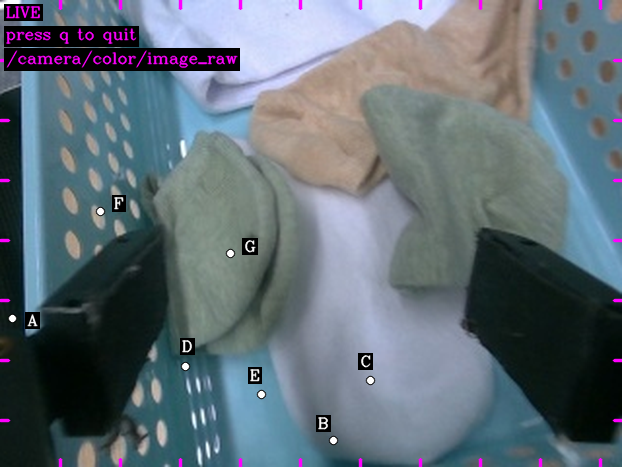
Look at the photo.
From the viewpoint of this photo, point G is 15.5 cm away.
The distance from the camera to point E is 17.1 cm.
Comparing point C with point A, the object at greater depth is point A.
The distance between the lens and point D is 17.2 cm.
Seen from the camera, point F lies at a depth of 14.6 cm.
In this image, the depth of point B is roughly 14.9 cm.
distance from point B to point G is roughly 7.5 cm
